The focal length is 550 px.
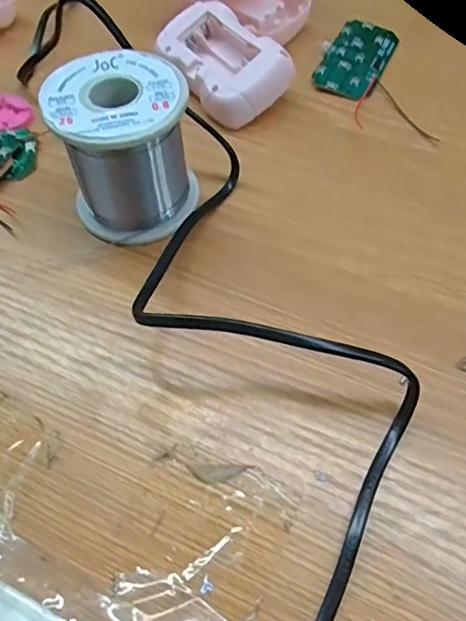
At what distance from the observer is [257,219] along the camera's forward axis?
27.9 cm

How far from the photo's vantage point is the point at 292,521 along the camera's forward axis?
0.198 m

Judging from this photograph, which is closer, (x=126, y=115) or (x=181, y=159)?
(x=126, y=115)

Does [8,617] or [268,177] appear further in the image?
[268,177]

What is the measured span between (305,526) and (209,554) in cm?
3.6

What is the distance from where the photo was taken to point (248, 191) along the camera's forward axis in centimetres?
29.0

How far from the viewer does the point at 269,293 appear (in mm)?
252

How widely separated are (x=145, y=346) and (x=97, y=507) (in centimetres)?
6.9

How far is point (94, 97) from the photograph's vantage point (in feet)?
0.779

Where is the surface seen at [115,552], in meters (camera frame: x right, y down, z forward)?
(-0.042, 0.086, 0.194)

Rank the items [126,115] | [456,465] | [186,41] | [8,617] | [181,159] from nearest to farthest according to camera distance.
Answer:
[8,617] < [456,465] < [126,115] < [181,159] < [186,41]

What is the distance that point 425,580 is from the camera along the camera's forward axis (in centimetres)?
18.7

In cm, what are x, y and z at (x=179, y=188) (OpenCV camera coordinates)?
(-2.7, -6.1, 27.5)

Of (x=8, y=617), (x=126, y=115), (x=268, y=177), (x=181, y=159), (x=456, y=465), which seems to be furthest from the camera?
(x=268, y=177)

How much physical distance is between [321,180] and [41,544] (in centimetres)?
21.7

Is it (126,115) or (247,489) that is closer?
(247,489)

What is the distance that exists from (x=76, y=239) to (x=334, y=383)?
0.144m

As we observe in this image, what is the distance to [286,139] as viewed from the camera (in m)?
0.315

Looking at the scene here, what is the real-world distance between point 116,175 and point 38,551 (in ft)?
0.525

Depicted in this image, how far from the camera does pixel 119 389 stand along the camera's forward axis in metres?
0.229

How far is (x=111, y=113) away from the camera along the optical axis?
230 mm

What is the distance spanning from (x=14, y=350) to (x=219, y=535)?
0.121 m

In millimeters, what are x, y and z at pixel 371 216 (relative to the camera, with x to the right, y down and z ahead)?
(70, -47, 277)
